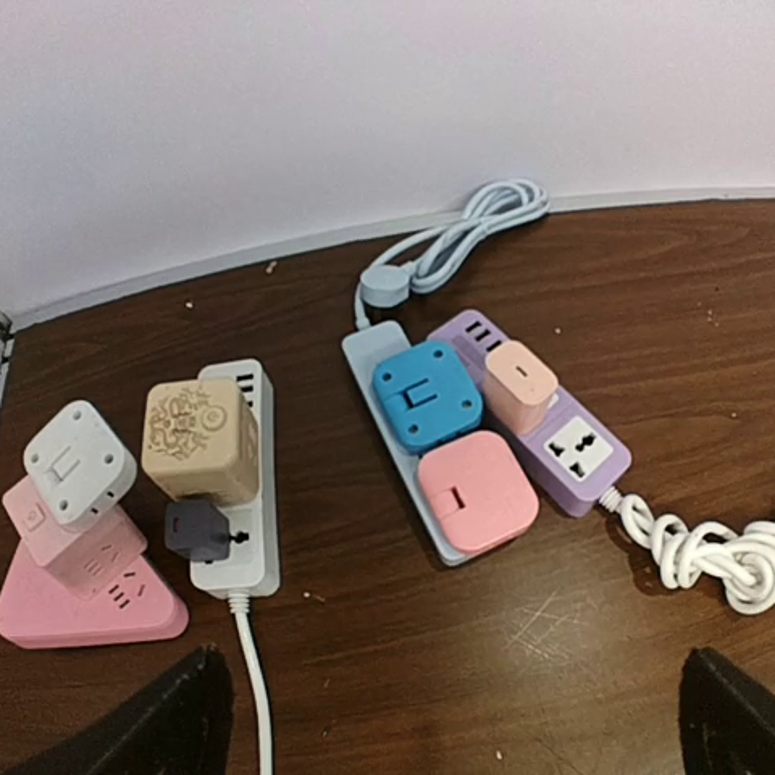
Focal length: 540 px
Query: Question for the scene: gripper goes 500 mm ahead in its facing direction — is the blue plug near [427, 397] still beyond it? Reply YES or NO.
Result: NO
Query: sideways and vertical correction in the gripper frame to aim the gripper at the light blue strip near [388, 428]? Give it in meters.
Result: Left 0.04 m; down 0.07 m
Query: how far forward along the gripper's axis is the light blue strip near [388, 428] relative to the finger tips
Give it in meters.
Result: 0.24 m
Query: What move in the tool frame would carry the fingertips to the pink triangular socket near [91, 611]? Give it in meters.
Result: Left 0.22 m; down 0.14 m; forward 0.12 m
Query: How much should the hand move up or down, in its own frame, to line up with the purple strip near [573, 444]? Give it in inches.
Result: Down 3 in
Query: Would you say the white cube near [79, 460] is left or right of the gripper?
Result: Left
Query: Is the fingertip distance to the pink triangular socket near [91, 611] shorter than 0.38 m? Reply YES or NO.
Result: YES
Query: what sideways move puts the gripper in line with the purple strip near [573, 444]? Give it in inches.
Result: Right 3 in
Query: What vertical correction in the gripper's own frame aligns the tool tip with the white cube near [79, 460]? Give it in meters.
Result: Down 0.04 m
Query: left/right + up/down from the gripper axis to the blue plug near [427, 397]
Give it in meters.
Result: Left 0.02 m; down 0.05 m
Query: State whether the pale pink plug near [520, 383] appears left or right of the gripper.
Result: Right
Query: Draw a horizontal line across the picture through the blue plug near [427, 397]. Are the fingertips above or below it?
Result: Below
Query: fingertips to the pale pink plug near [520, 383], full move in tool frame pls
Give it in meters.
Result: Right 0.04 m; down 0.03 m; forward 0.22 m
